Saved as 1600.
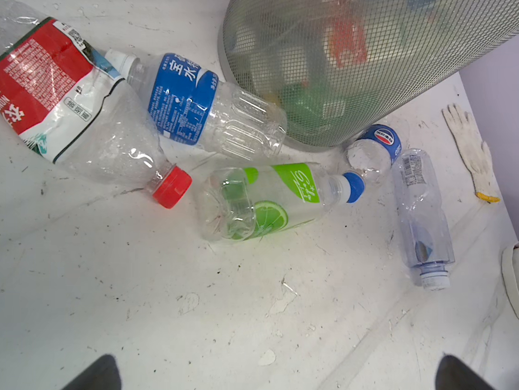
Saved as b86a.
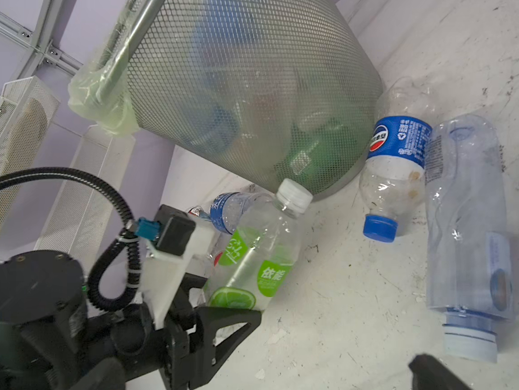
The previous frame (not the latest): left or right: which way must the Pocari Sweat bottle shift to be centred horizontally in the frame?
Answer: left
